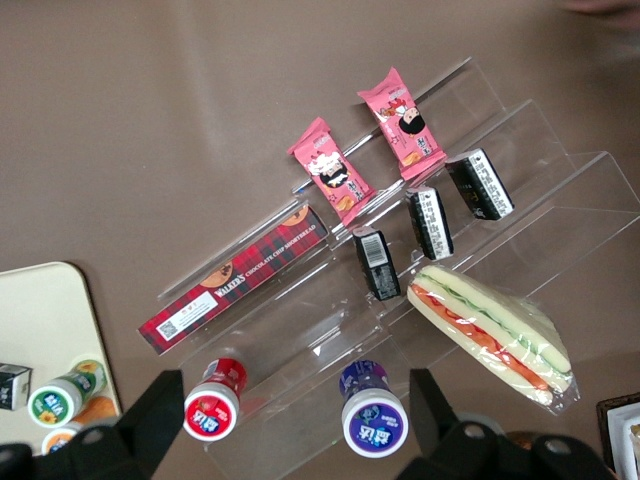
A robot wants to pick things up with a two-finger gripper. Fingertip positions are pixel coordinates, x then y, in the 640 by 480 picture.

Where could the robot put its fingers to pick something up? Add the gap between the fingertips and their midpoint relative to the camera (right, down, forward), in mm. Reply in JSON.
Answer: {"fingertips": [[451, 198], [501, 170]], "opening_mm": 62, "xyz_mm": [166, -61, 419]}

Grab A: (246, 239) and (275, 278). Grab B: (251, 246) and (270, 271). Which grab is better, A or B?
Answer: A

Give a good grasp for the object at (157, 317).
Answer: [[220, 253], [254, 296]]

